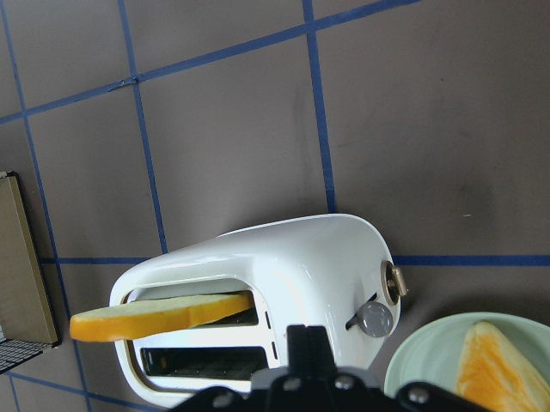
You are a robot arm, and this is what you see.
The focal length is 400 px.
Input: Depth reading at the silver knob at (x=396, y=279)?
Output: Around 34.8 cm
Input: Depth reading at the grey lever at (x=375, y=318)?
Output: Around 26.7 cm
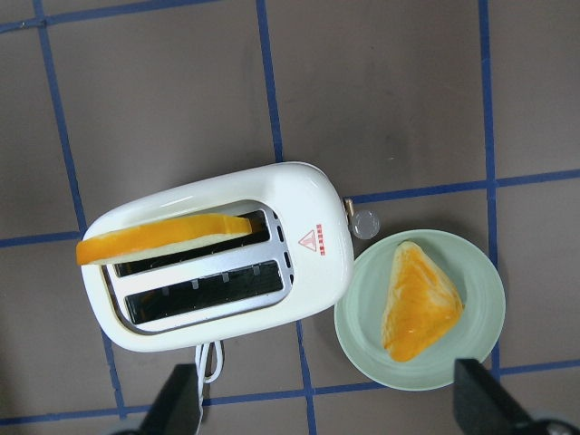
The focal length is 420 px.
Input: Depth reading at the spot at pixel (x=265, y=38)?
Output: Around 47.2 cm
Input: Depth reading at the spot at pixel (x=76, y=345)?
Output: Around 53.3 cm
